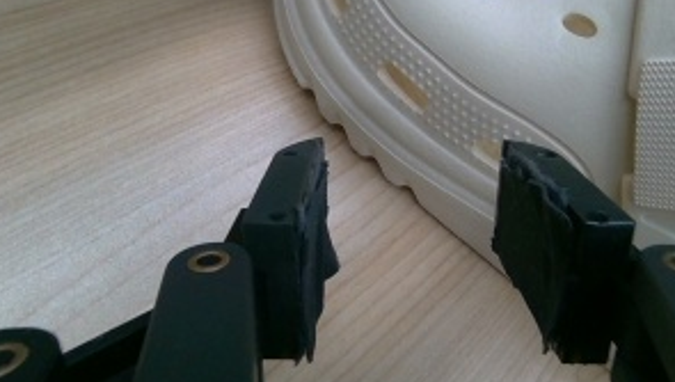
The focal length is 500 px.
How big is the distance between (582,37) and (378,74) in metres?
0.057

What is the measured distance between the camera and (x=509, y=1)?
13.1 cm

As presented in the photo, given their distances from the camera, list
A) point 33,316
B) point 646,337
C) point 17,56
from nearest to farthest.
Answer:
point 646,337 < point 33,316 < point 17,56

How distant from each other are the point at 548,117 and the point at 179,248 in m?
0.110

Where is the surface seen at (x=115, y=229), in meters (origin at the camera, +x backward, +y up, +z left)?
(-0.144, -0.011, 0.063)

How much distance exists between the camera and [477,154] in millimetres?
146

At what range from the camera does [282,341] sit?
0.082 m

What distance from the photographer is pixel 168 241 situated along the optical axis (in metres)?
0.148

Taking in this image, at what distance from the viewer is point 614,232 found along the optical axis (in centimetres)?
7.2

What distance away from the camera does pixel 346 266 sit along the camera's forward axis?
161 mm

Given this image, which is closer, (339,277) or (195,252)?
(195,252)

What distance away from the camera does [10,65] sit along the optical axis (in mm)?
151

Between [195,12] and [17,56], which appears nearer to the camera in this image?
[17,56]

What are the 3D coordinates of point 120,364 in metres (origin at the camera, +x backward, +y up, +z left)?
(-0.070, -0.024, 0.030)

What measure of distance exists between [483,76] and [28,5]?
142mm

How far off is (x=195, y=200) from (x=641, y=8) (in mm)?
133

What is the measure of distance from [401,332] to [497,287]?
4.1 cm

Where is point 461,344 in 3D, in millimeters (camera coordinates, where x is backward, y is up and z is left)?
(-163, -50, -41)

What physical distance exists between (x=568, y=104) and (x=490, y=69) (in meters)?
0.022

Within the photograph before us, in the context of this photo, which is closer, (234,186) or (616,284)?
(616,284)

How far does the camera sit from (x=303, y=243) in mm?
83

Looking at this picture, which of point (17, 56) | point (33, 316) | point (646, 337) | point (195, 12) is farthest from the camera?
point (195, 12)

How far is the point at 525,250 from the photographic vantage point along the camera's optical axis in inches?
3.63
